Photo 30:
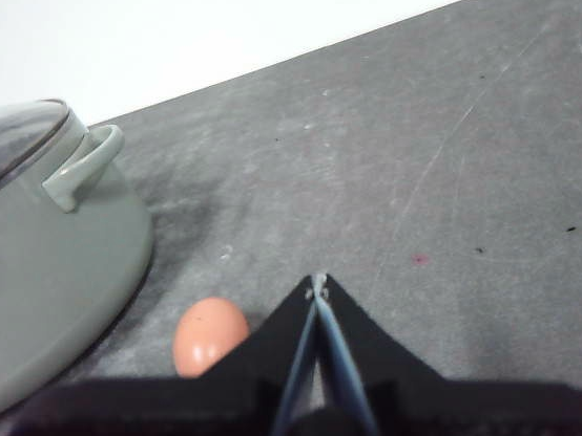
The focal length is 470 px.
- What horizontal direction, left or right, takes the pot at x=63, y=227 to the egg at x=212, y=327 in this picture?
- Right.
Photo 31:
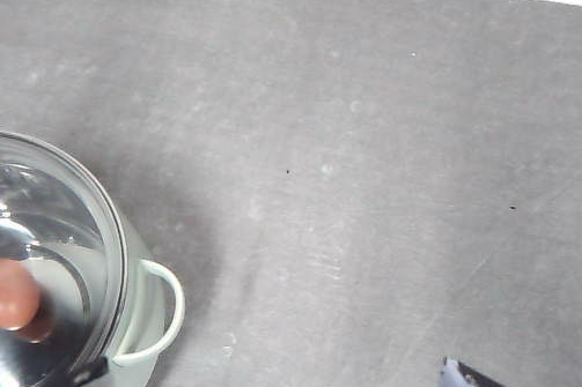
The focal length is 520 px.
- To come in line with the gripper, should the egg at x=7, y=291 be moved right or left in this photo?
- Right.
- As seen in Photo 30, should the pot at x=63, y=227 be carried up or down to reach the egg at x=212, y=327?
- Down.
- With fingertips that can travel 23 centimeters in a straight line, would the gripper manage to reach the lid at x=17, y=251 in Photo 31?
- No.
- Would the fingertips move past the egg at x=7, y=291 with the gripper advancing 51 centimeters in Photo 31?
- Yes.
